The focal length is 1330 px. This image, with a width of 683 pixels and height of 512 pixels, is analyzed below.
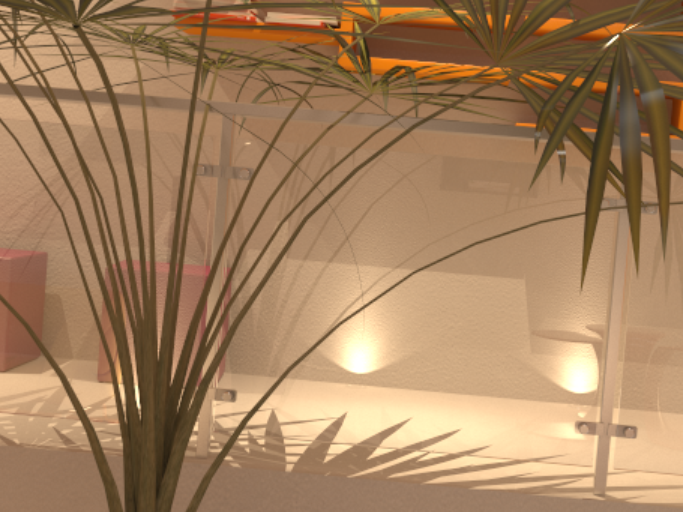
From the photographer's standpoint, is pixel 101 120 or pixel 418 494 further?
pixel 101 120

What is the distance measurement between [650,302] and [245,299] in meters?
1.00

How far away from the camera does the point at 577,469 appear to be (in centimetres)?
359

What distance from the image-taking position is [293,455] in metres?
3.50

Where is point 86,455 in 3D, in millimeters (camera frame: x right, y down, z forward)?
(-633, 496, 3356)

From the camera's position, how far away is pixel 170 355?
2856 mm

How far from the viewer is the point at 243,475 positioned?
3.32 m

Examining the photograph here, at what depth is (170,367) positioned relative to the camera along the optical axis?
2.85 meters

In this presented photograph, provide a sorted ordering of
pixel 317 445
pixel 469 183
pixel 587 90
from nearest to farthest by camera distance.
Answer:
pixel 587 90 < pixel 469 183 < pixel 317 445

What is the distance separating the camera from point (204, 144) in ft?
10.9

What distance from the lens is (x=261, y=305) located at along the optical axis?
3.33 m

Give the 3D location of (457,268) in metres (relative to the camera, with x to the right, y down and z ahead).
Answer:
(0.29, 0.03, 3.28)

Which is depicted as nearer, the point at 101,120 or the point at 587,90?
the point at 587,90

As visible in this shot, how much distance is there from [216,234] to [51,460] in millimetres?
694

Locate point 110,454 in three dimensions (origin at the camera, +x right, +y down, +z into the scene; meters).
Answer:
(-0.57, 0.49, 3.36)

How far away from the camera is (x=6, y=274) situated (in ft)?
11.1

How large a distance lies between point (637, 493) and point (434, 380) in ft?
1.97

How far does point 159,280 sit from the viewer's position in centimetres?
335

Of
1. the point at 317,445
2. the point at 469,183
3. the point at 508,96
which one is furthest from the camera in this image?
the point at 508,96

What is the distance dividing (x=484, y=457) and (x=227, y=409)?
0.65 metres

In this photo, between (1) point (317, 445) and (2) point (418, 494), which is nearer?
(2) point (418, 494)

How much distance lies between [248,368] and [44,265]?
1.88 ft

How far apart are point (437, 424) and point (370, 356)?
0.24m
